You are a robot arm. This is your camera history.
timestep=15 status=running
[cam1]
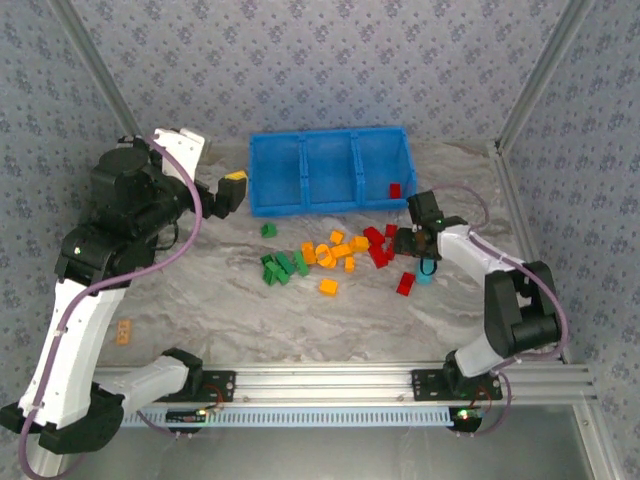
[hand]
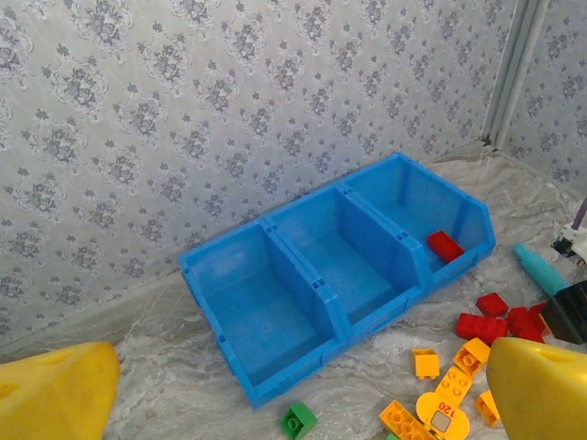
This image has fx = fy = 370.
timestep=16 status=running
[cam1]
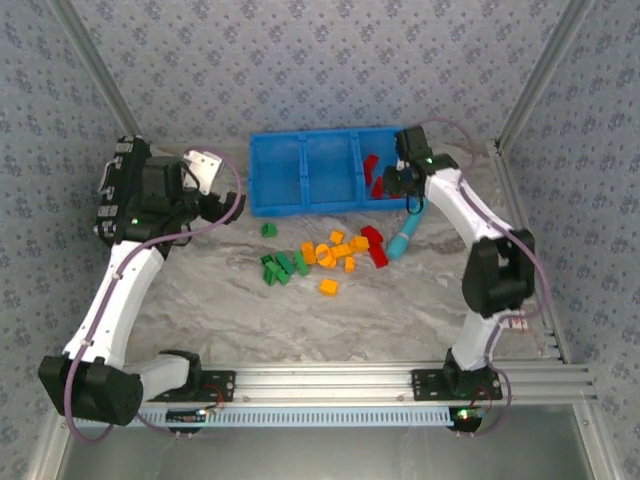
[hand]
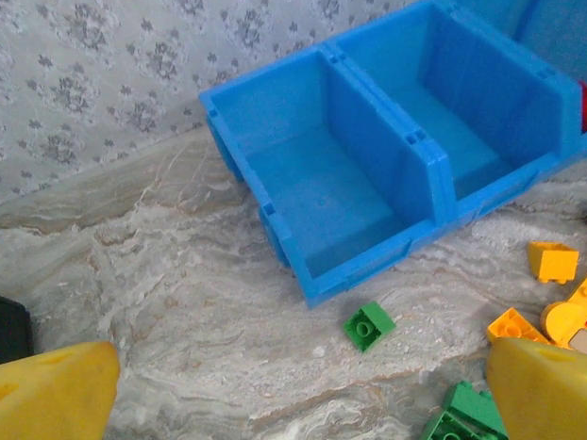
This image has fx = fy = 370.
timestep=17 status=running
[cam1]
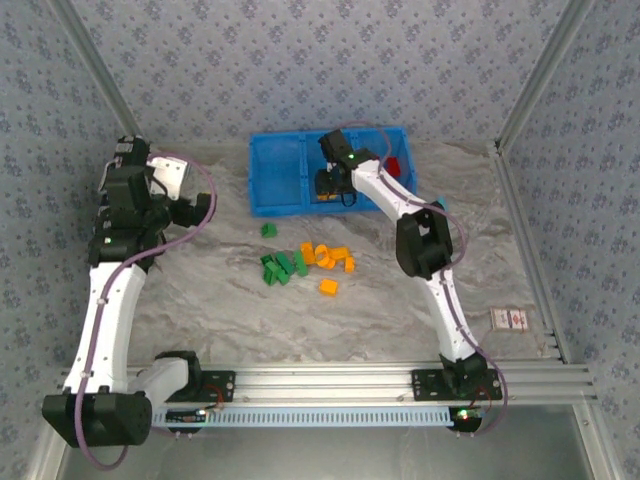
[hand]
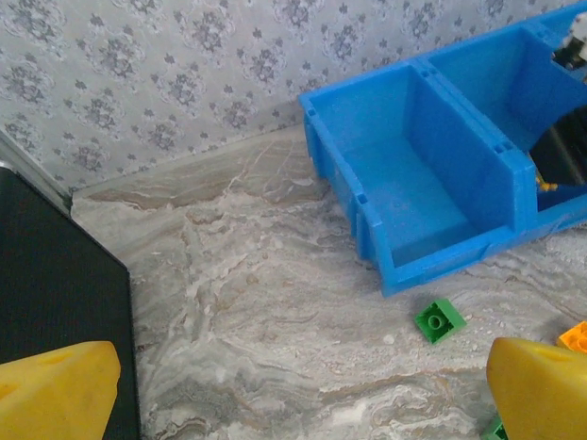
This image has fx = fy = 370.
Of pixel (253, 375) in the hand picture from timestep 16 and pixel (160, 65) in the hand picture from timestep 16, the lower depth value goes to pixel (253, 375) in the hand picture from timestep 16.
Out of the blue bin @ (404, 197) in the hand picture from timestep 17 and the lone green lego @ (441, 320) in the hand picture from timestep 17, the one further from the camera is the blue bin.
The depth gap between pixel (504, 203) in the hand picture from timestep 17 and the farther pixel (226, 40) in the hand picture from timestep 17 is four inches.
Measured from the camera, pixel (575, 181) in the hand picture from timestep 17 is thirteen inches away.
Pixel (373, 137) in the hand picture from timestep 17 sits twenty inches from the camera.
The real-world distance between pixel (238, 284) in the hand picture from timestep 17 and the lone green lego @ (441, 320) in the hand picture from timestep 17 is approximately nine inches.
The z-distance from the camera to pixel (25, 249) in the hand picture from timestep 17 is eleven inches.
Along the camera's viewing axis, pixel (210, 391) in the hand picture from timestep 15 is twenty-one inches out.
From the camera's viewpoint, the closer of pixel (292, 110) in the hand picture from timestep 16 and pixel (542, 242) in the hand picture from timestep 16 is pixel (542, 242) in the hand picture from timestep 16.
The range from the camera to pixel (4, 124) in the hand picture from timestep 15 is eighteen inches.
